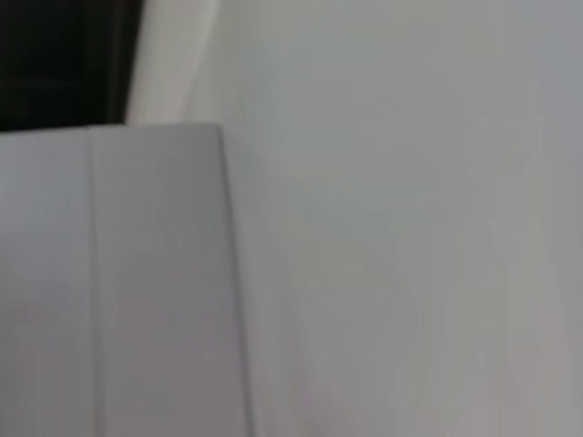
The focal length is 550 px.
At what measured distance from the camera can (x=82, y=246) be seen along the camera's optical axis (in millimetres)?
624

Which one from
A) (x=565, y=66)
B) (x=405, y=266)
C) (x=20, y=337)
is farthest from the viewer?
(x=20, y=337)

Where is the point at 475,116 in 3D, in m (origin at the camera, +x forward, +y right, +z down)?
(0.295, 0.094, -0.055)

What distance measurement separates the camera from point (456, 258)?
0.311m

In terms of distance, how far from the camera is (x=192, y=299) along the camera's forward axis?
2.102 feet

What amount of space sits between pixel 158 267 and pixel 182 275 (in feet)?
0.093

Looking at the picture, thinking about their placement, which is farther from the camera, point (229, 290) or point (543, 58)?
point (229, 290)

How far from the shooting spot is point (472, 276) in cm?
30.0

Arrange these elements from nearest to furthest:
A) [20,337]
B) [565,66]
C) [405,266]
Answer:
[565,66]
[405,266]
[20,337]

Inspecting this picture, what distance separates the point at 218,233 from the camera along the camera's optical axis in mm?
667

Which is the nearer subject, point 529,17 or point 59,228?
point 529,17

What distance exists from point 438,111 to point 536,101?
69mm

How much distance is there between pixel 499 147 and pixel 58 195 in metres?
0.512

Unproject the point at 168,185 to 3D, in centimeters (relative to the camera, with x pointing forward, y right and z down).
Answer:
(66.6, -15.6, -4.2)

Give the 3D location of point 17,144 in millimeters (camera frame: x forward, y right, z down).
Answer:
(633, -318, -86)

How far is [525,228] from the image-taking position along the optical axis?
267 millimetres

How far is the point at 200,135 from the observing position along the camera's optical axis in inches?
27.27

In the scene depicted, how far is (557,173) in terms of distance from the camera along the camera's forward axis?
0.249 m

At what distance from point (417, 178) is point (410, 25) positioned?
95 mm

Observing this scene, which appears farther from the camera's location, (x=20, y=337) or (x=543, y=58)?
(x=20, y=337)

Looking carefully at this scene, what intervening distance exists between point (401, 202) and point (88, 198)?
1.369 ft

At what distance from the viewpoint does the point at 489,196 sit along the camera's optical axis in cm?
28.7

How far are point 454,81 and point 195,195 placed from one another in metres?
0.422
